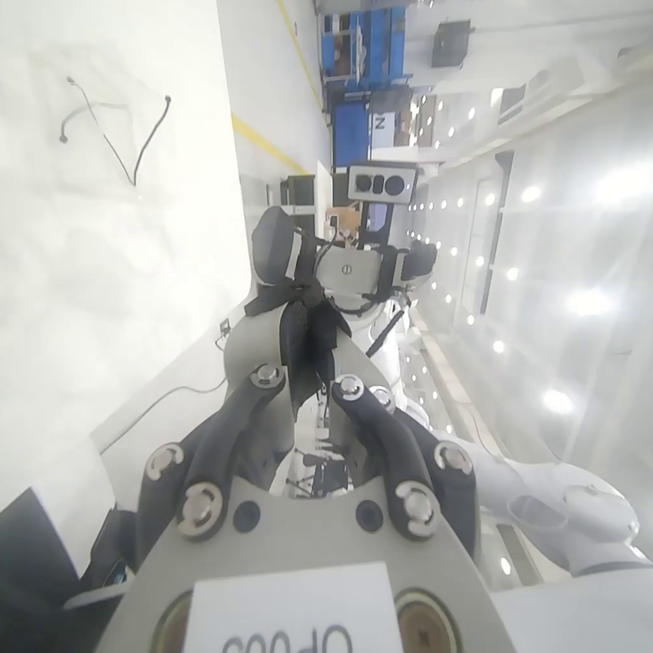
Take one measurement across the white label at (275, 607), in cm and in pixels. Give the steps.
Physical size ~ 3.3 cm
Edges: (191, 607), (394, 607)
Apparent size = 394 - 191 = 203 px
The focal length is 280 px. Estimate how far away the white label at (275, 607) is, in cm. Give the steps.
Distance from the camera = focal length * physical size / apparent size = 280 * 3.3 / 203 = 4.6 cm
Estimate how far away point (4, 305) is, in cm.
19.2
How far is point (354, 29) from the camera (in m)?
4.420
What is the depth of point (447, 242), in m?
6.402
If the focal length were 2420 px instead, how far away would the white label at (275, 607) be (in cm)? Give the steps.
Distance from the camera = focal length * physical size / apparent size = 2420 * 3.3 / 203 = 39.3 cm
